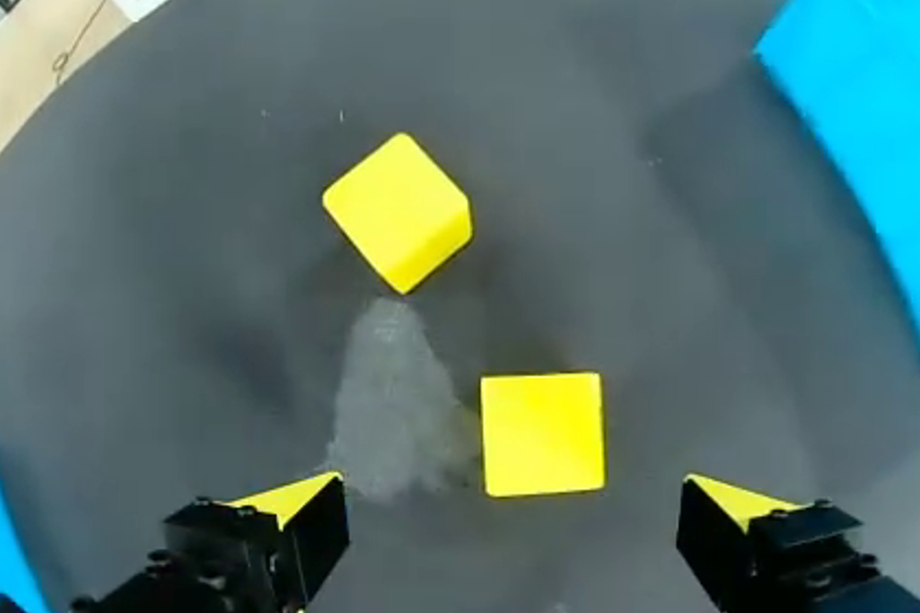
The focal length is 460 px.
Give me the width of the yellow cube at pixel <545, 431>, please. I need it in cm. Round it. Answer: It measures about 3 cm.
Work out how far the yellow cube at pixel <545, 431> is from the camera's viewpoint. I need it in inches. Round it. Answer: Its depth is about 4 in.
